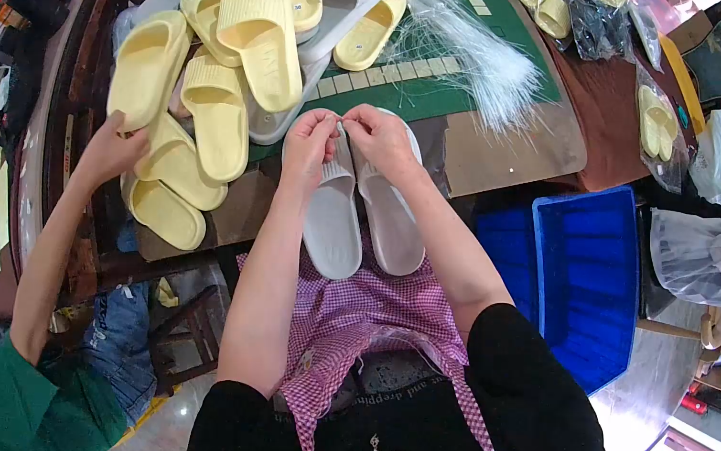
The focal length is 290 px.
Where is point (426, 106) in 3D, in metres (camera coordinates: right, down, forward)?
(0.119, -0.211, 0.483)

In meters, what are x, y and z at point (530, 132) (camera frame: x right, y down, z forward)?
(0.333, -0.181, 0.483)

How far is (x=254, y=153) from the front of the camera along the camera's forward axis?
18.81 inches

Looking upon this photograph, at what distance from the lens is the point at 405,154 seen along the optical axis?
36.2 centimetres

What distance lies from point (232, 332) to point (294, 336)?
0.616 ft

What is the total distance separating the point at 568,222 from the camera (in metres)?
0.886

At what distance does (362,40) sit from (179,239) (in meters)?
0.498

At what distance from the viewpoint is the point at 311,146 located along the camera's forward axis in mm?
365

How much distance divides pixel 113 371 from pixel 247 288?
469 millimetres

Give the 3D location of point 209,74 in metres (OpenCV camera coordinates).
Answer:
(-0.235, -0.237, 0.370)

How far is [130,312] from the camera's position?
19.01 inches

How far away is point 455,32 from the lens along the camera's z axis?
0.464 metres

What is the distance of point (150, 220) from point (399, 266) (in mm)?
469

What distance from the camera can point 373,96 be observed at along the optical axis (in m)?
0.499

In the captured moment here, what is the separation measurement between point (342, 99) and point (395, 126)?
19.6 cm

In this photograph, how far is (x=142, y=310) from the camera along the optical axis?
0.515m

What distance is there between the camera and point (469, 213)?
104.7 cm

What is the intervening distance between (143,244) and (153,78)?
1.107 feet
